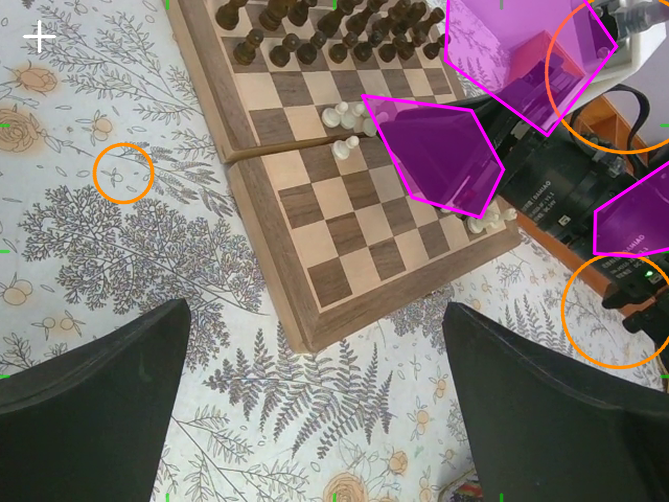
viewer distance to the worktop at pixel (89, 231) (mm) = 271
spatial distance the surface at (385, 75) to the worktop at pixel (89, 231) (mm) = 290
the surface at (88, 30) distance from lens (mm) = 301
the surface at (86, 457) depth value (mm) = 83
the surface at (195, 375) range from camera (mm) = 286
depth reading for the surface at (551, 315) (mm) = 522
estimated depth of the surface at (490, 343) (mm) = 110
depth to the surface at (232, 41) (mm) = 334
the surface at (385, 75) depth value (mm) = 420
